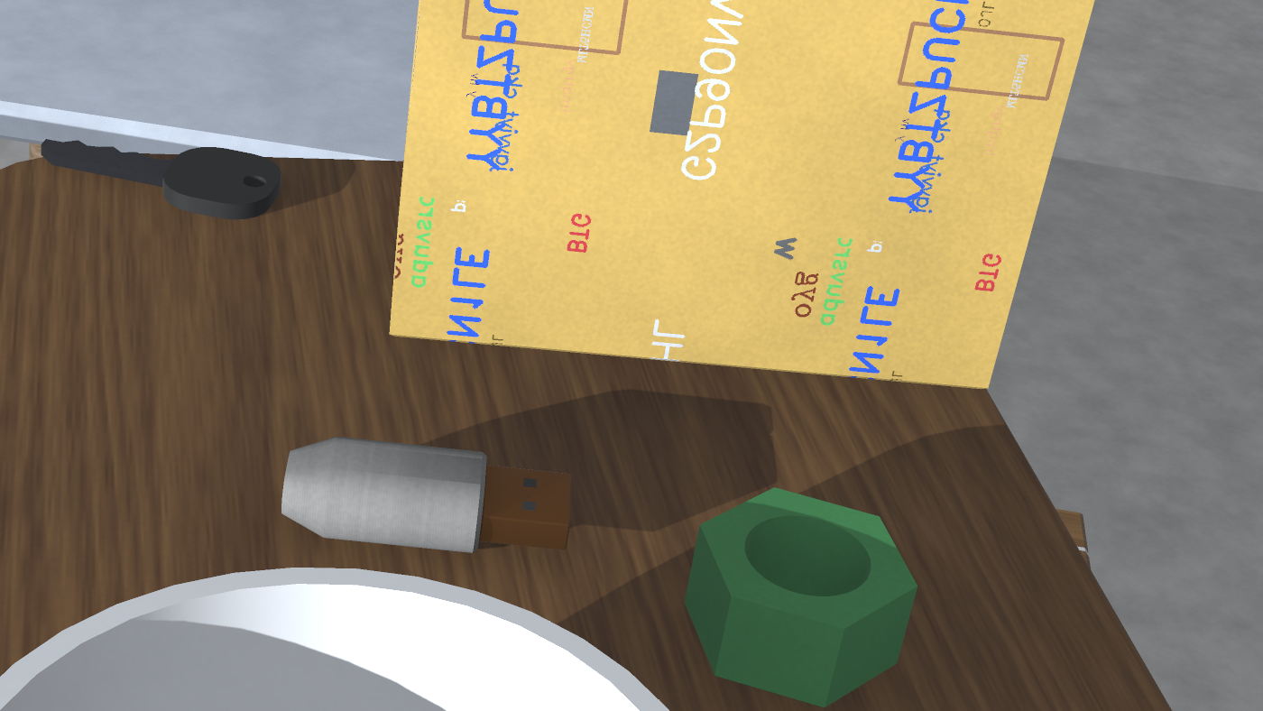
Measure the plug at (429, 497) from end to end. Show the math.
True size ≈ 3.9 cm
Endpoints: (284, 482), (569, 512)
Size in pixels = sqrt((569 - 284)^2 + (512 - 482)^2) = 287 px
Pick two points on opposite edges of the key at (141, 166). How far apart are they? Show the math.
True size ≈ 4.2 cm
Endpoints: (40, 146), (278, 194)
Size in pixels = sqrt((278 - 40)^2 + (194 - 146)^2) = 243 px
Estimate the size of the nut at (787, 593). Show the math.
True size ≈ 2.9 cm
Endpoints: (691, 567), (906, 627)
Size in pixels = sqrt((906 - 691)^2 + (627 - 567)^2) = 223 px
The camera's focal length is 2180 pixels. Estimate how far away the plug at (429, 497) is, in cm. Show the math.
Distance from the camera = focal length * true size / size in pixels = 2180 * 3.9 / 287 = 29.6 cm
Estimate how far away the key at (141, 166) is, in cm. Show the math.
Distance from the camera = focal length * true size / size in pixels = 2180 * 4.2 / 243 = 37.7 cm
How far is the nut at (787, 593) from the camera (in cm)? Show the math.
Distance from the camera = focal length * true size / size in pixels = 2180 * 2.9 / 223 = 28.3 cm
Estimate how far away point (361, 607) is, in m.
0.253
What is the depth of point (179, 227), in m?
0.360
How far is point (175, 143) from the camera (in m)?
1.539
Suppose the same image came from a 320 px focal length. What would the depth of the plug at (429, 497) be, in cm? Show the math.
Distance from the camera = focal length * true size / size in pixels = 320 * 3.9 / 287 = 4.3 cm
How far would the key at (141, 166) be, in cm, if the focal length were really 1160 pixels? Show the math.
Distance from the camera = focal length * true size / size in pixels = 1160 * 4.2 / 243 = 20.0 cm
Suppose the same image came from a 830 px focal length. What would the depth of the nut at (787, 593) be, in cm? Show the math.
Distance from the camera = focal length * true size / size in pixels = 830 * 2.9 / 223 = 10.8 cm
